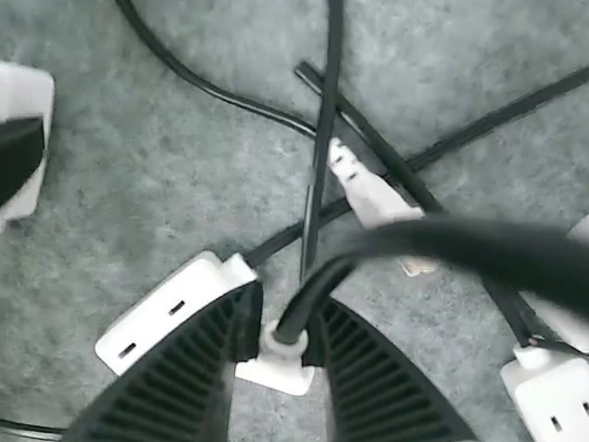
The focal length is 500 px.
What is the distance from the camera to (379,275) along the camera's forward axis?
185 millimetres

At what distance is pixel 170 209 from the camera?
0.601 ft

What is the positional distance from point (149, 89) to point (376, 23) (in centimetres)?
8.0

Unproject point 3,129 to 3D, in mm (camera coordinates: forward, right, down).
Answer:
(147, -83, -26)

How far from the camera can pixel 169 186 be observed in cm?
18.1

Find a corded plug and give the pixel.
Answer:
(274,373)

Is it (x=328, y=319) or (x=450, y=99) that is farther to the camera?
(x=450, y=99)

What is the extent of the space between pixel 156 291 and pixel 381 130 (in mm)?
95

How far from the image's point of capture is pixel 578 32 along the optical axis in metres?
0.162

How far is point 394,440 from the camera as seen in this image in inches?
3.26

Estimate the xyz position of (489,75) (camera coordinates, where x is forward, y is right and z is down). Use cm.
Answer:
(16.7, 6.6, -4.9)

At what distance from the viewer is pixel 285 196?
18.0cm

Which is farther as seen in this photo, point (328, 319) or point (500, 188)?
point (500, 188)

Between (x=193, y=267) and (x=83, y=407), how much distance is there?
8.4cm

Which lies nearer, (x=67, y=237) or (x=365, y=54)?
(x=365, y=54)

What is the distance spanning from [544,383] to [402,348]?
0.166ft

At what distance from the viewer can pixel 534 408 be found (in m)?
0.175

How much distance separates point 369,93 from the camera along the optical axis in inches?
6.69
